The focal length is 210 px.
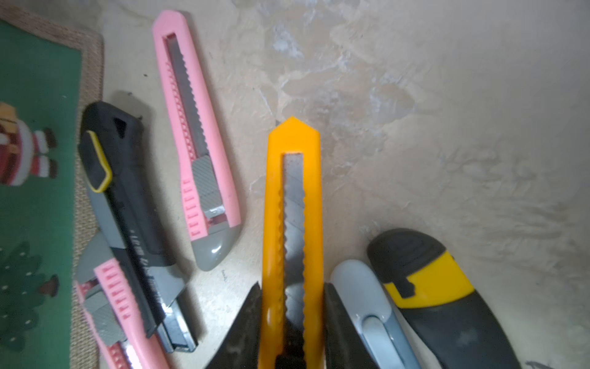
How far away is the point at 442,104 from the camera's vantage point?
0.418 ft

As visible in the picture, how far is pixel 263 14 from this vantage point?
0.14 m

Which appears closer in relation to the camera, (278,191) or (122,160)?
(278,191)

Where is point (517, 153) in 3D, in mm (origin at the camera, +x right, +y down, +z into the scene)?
(133, -16, 122)

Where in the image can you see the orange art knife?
(291, 207)

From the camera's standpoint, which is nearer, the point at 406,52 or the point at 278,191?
the point at 278,191

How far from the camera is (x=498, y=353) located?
0.10m

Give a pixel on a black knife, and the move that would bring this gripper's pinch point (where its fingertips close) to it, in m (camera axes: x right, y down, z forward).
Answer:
(128, 191), offset (-0.102, -0.046, 0.034)

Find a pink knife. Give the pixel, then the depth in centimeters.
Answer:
(194, 128), 13.5 centimeters

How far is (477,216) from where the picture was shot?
0.12 meters

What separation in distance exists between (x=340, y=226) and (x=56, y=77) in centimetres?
21.1

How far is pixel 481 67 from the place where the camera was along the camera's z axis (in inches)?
4.97

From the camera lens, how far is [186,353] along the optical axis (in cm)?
13.7

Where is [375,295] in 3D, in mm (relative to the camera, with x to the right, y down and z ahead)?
(47, 59, 115)

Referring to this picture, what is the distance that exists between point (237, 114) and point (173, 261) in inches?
3.89

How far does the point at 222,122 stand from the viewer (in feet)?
0.46

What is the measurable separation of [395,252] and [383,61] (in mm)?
109

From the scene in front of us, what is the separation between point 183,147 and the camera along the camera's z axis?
131 mm

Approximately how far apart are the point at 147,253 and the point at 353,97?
0.519 ft
